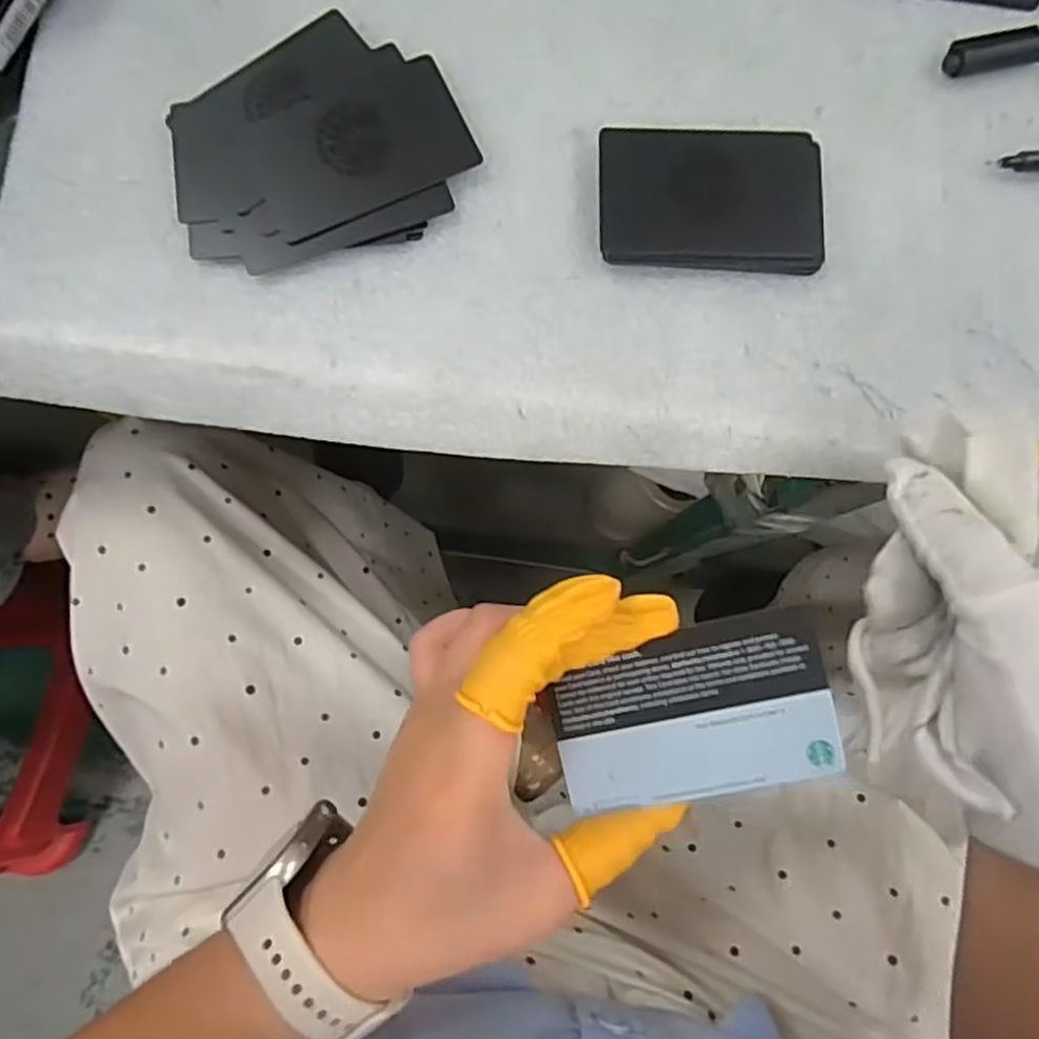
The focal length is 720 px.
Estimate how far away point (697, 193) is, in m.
0.277
